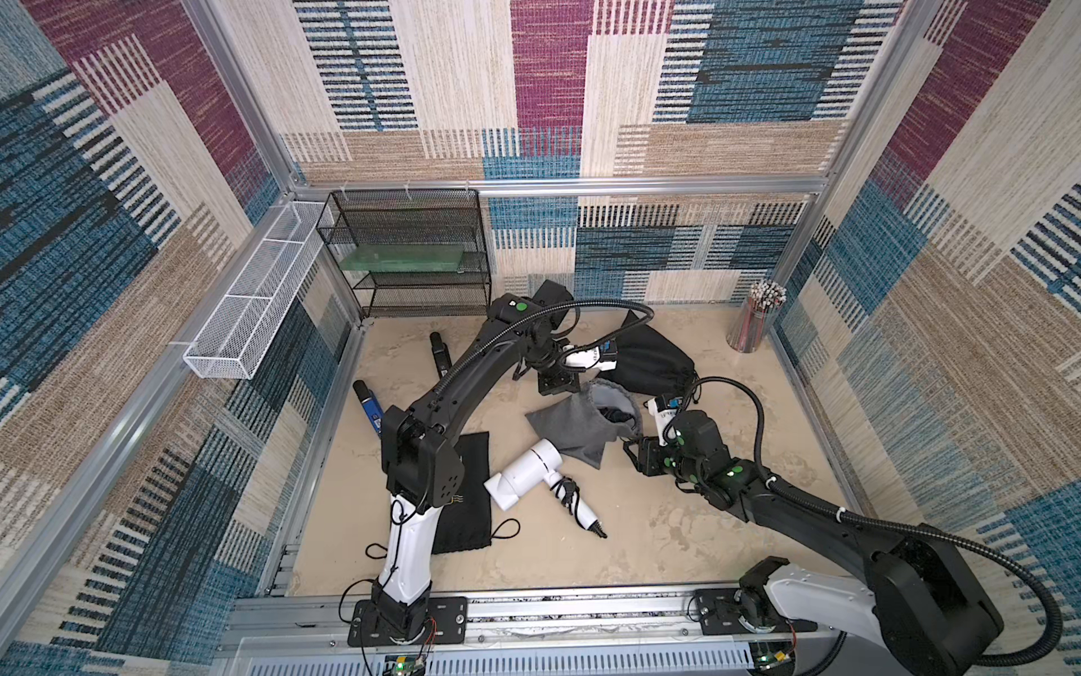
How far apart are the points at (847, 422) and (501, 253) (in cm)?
91.4
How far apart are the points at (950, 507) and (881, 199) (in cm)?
57.3
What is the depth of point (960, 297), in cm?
68.0
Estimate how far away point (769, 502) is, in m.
0.569
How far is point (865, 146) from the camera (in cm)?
87.6
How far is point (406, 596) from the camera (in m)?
0.624
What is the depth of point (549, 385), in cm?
74.4
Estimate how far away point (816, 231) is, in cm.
103.8
